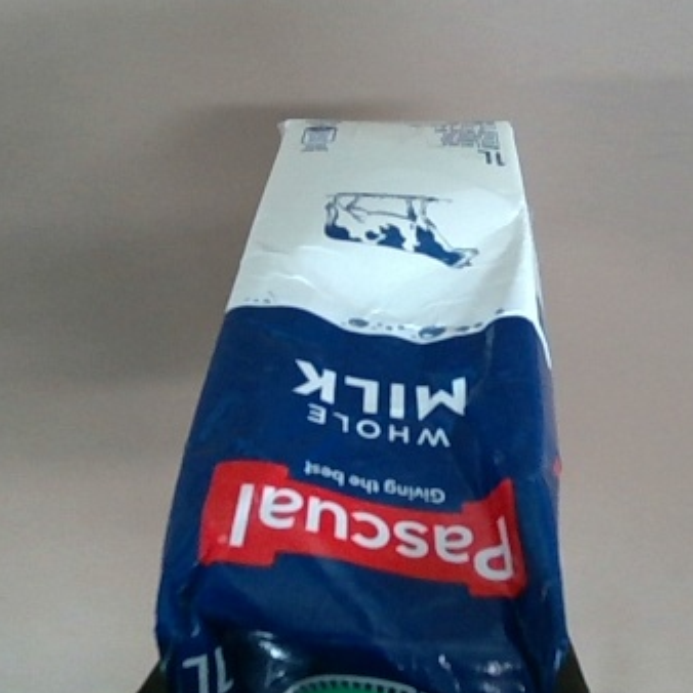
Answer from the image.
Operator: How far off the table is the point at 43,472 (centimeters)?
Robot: It's 0.0 centimetres up.
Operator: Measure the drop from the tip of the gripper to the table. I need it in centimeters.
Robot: I'd estimate 28.6 centimetres.
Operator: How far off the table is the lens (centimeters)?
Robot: The camera is at 39.9 centimetres.
